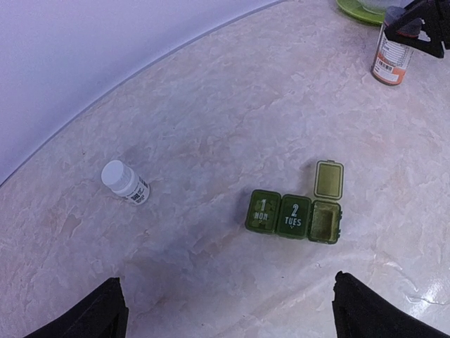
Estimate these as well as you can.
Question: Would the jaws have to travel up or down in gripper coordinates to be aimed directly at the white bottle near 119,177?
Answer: Down.

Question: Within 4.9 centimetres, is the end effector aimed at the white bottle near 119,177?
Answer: Nope.

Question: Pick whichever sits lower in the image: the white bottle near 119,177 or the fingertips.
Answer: The fingertips.

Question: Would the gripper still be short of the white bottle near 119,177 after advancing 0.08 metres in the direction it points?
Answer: Yep.

